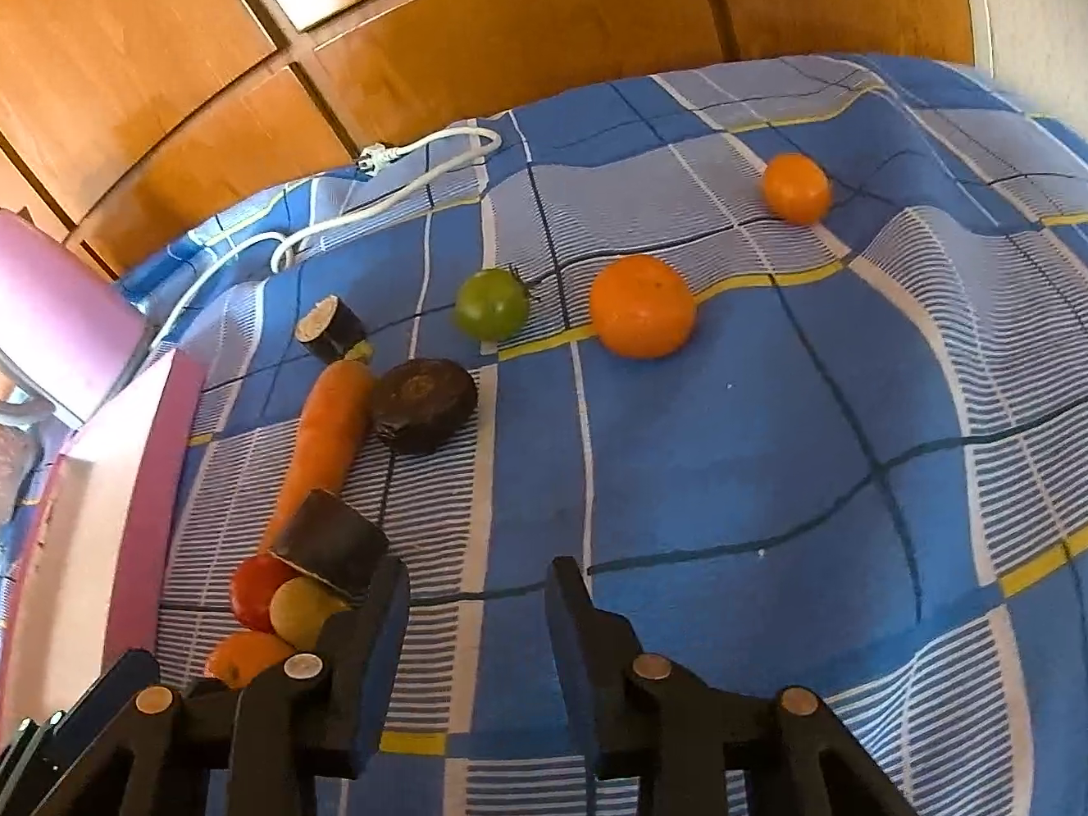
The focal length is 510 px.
If the camera were pointing due south, would the red tomato @ (x=261, y=575) be west or east of the green tomato @ (x=493, y=305)? east
In standard pixel coordinates, does the red tomato @ (x=261, y=575) have a smaller x-coordinate than the green tomato @ (x=493, y=305)? yes
Suppose the image is mirrored top-to-bottom; is the green tomato @ (x=493, y=305) then positioned lower in it than the red tomato @ (x=261, y=575)? yes
